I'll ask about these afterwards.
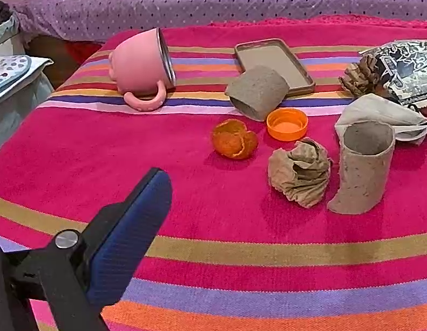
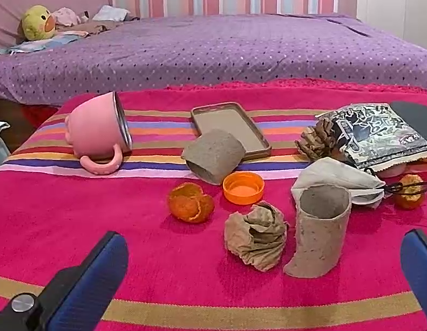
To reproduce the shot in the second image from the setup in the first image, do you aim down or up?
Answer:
up
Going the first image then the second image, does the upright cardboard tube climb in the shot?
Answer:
no
